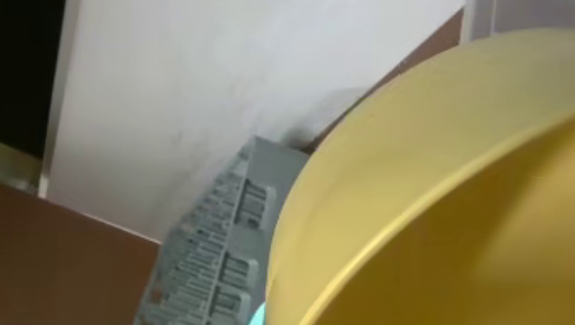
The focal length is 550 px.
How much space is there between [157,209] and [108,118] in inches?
12.66

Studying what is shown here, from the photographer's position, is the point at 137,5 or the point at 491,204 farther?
the point at 137,5

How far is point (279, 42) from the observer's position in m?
0.645

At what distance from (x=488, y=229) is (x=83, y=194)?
1.145 m

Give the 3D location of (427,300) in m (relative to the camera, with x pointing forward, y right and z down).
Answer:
(0.139, 0.035, 0.035)

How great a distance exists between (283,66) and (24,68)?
407 millimetres

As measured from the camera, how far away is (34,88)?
83.8 cm

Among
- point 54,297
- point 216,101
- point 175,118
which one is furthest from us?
point 54,297

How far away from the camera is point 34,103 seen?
87.9cm

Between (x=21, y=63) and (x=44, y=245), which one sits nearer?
(x=21, y=63)

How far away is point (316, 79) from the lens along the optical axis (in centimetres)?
69.0

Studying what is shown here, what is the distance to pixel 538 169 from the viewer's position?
0.436 ft

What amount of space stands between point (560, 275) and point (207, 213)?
2.558 ft

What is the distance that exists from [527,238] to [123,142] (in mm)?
867

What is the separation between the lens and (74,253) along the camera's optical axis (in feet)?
3.992

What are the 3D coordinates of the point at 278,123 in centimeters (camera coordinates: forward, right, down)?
(79.3, -1.5, -5.6)

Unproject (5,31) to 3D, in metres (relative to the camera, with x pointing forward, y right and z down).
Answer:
(0.729, -0.389, -0.181)

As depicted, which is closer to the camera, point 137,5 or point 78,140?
point 137,5

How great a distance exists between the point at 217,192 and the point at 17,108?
380 millimetres

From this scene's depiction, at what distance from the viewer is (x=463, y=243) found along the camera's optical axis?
5.47 inches

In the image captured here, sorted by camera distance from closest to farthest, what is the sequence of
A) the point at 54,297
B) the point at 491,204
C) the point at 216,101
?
1. the point at 491,204
2. the point at 216,101
3. the point at 54,297

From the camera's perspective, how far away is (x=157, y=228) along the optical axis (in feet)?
4.087

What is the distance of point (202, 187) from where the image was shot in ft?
3.345
